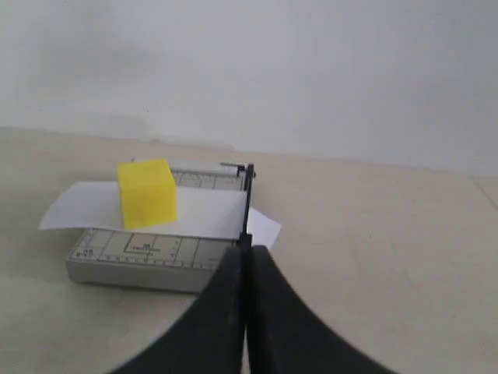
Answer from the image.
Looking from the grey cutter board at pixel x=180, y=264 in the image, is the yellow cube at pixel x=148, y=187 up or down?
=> up
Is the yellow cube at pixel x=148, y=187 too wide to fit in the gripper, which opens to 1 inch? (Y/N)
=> Y
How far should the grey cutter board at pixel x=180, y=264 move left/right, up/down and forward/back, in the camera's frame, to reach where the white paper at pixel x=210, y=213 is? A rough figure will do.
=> 1 inch right, 2 inches up and 3 inches forward
